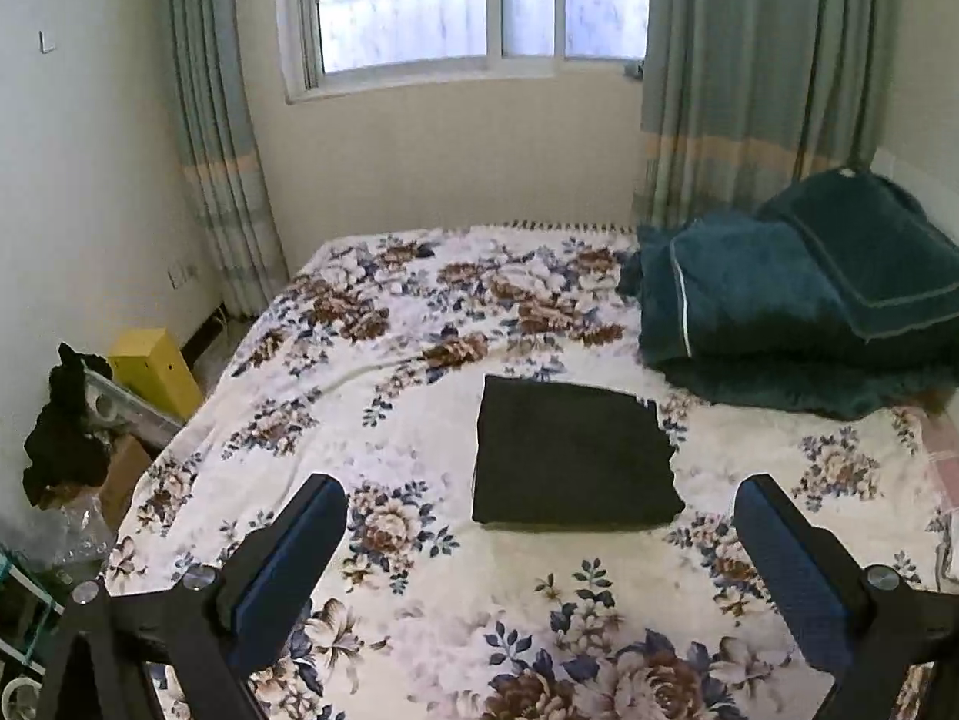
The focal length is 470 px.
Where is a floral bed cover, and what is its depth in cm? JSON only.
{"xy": [536, 647], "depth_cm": 34.0}
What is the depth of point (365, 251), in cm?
90.2
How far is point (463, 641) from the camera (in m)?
0.342
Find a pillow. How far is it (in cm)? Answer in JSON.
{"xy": [891, 246], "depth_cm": 49.9}
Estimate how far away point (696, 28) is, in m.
0.749
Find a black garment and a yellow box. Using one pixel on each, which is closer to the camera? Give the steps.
Black garment: pixel (573, 463), depth: about 43.5 cm
Yellow box: pixel (153, 361), depth: about 77.2 cm
Comparison: 43.5 < 77.2
Closer: black garment
